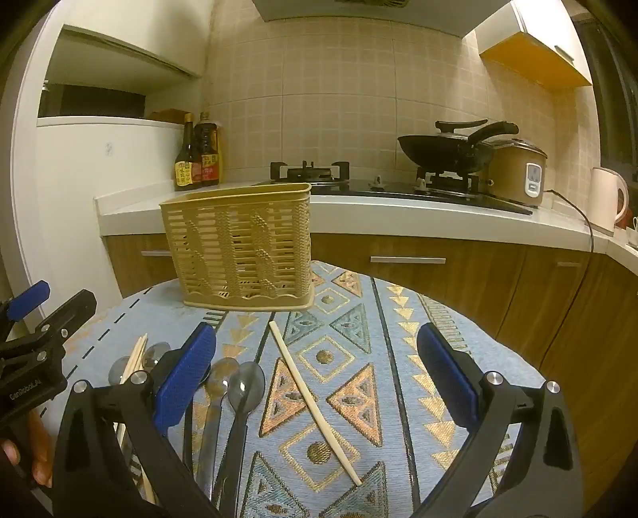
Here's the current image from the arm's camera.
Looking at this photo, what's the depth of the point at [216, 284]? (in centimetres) roughly 28.9 cm
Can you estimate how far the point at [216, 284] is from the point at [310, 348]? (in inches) roughly 5.6 in
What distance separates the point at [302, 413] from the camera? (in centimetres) roughly 16.8 cm
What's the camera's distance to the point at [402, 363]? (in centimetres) roughly 21.2 cm
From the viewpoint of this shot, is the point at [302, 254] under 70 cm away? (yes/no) yes
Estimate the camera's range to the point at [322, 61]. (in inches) roughly 29.3 in
